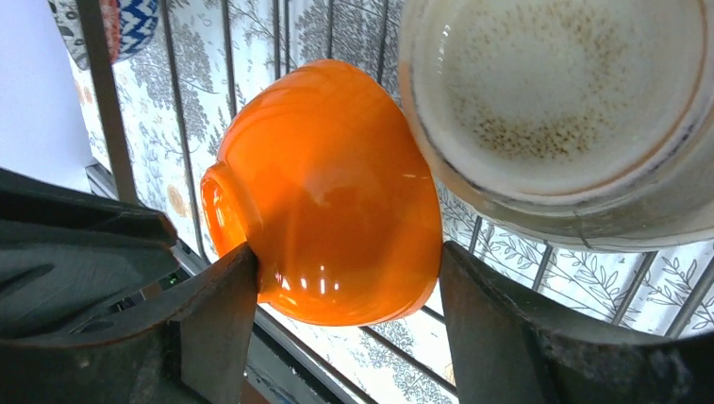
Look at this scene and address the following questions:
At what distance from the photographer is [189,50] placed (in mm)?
327

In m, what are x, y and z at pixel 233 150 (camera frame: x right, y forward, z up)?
(-0.043, 0.142, 0.018)

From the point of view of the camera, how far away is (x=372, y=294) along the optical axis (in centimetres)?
13.8

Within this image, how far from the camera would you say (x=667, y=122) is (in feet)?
0.235

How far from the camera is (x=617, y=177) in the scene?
3.15 inches

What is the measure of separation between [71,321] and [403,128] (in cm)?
12.7

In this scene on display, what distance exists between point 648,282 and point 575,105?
0.121 metres

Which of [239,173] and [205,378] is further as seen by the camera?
[239,173]

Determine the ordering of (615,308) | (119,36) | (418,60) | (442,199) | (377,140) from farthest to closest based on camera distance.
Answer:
(119,36) > (442,199) > (615,308) > (377,140) > (418,60)

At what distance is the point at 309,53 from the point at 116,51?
15.3cm

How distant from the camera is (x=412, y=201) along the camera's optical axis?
0.442ft

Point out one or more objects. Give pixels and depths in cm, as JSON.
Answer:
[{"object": "cream bowl", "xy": [571, 81], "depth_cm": 8.0}, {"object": "blue-and-white bowl", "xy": [131, 7], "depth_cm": 27.3}]

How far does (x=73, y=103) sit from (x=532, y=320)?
722mm

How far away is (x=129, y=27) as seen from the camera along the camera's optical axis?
27.9 centimetres

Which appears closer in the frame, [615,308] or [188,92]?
[615,308]

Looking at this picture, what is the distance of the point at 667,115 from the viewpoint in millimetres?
71

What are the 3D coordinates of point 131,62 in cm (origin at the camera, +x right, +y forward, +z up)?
(-22.9, 40.6, 14.1)

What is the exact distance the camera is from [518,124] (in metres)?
0.089
